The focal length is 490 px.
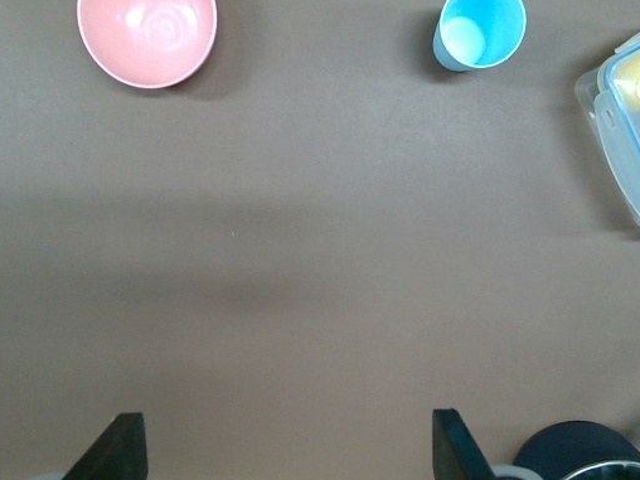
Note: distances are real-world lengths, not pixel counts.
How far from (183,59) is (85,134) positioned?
0.14m

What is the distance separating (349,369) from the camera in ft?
1.88

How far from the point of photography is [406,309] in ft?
1.83

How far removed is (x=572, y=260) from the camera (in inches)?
21.31

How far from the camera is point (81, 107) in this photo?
526 millimetres

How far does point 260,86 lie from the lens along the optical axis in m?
0.52

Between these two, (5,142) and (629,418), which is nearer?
(5,142)

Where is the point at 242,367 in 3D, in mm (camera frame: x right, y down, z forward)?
(-91, 150, 575)

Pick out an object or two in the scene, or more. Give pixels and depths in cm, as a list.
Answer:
- black pot [602, 478]: 49.5 cm

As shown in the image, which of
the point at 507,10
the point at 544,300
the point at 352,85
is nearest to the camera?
the point at 507,10

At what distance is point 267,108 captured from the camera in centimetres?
52.1

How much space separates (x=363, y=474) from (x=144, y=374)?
292 mm

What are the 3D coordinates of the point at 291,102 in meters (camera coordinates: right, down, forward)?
(-0.030, -0.146, 0.519)

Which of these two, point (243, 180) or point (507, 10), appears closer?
point (507, 10)

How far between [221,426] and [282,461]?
0.09m

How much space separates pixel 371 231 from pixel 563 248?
8.51 inches

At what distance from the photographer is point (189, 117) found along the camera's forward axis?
525 millimetres

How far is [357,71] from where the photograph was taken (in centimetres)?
51.2
